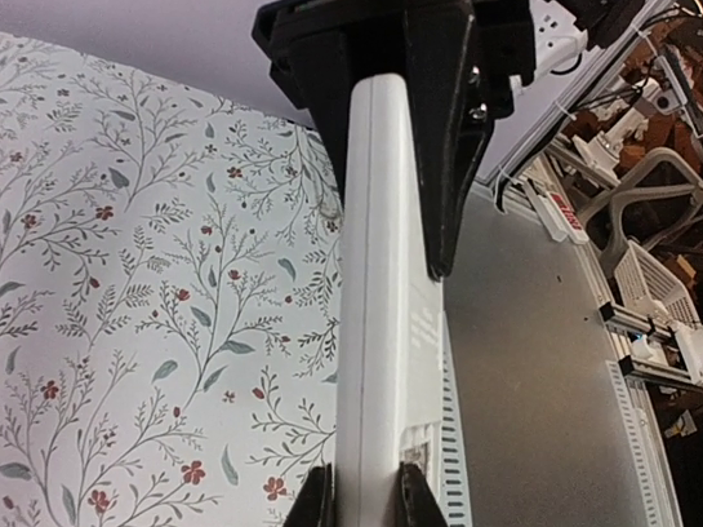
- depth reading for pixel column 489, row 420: 17.1 inches
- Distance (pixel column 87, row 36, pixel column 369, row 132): 25.6 inches
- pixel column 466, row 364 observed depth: 18.5 inches
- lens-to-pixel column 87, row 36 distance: 20.5 inches
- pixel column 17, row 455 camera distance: 8.8 inches
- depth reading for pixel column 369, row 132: 4.4 inches
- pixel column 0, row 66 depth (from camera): 16.0 inches
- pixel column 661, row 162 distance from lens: 51.3 inches
